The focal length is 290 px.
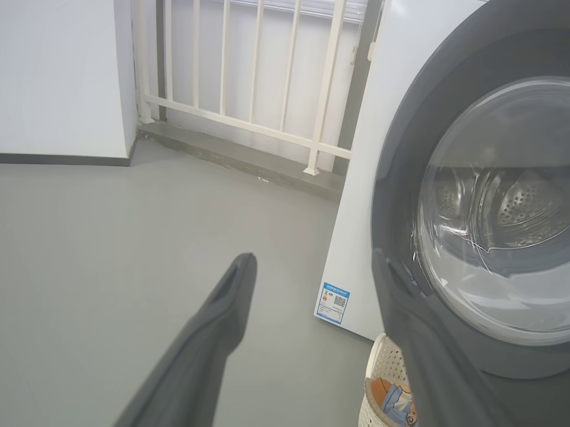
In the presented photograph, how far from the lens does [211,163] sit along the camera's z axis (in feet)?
5.112

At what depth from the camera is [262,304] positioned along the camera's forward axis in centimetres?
76.8

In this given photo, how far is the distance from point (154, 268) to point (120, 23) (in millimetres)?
989

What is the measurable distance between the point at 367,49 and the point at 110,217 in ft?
3.695

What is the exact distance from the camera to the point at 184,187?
128.4cm

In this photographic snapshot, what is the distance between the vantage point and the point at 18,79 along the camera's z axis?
112.2 centimetres

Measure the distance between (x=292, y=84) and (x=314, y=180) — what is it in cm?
44.1

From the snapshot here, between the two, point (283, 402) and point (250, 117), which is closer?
point (283, 402)

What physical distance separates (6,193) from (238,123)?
3.004ft

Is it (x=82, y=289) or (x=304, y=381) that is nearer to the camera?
(x=304, y=381)

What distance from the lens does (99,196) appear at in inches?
45.12

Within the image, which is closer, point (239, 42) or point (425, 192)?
point (425, 192)

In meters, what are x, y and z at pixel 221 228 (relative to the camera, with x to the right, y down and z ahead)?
(-0.215, 0.051, 1.043)

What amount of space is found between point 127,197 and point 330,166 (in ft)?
2.818

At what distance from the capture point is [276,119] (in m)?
1.414

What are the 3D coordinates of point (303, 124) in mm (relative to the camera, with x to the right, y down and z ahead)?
(88, -416, 1367)

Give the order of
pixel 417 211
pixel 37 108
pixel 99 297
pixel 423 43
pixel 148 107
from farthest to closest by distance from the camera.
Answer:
pixel 148 107
pixel 37 108
pixel 99 297
pixel 417 211
pixel 423 43

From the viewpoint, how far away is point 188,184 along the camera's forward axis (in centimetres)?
130.9

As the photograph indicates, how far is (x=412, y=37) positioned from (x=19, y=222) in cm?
116.4

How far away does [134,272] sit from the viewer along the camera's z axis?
0.815 metres

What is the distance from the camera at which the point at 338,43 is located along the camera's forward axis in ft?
3.633

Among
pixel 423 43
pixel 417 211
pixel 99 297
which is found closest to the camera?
pixel 423 43

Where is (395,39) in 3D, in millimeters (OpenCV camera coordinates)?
(167, -266, 420)
